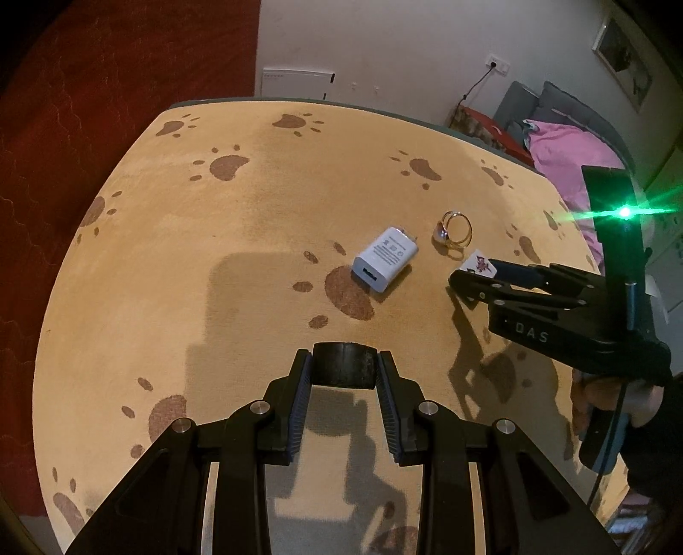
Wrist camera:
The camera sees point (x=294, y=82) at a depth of 113 cm.
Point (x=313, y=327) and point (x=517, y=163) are 52 cm apart.
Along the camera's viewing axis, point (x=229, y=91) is 68 cm out.
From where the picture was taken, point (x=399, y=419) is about 7 cm away.
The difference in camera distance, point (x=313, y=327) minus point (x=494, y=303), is 4 cm.
